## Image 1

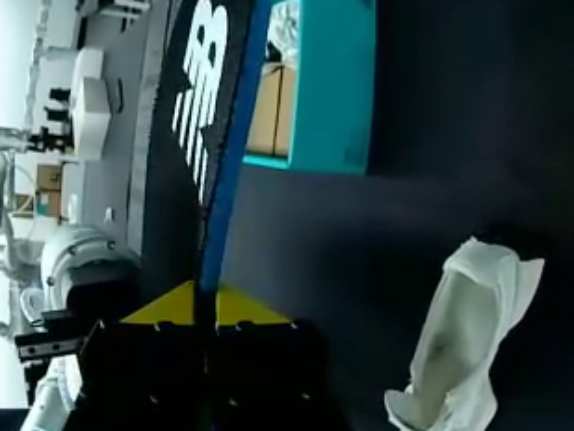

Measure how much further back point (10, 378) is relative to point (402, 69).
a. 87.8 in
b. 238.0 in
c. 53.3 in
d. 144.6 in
d
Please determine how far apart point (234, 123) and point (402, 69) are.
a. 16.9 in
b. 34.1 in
a
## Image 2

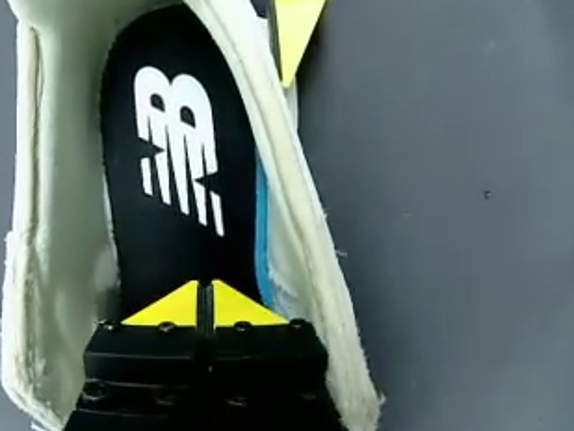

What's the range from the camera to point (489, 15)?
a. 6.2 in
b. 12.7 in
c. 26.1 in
a
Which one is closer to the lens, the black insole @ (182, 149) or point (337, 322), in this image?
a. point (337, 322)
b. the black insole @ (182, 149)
a
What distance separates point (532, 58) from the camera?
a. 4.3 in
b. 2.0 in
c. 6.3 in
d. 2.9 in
c
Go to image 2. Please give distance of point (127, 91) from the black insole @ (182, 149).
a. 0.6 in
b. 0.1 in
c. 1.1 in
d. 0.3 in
c
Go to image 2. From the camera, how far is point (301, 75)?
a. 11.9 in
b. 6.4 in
b
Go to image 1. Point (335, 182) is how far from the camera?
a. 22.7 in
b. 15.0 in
a
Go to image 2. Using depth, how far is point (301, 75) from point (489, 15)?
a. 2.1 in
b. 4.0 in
b
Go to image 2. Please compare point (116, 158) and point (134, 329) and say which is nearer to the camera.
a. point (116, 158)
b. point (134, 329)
b
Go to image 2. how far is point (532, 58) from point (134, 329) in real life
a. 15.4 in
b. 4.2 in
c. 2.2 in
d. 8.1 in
d
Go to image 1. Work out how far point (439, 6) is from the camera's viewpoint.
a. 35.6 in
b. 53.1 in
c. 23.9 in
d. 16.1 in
d
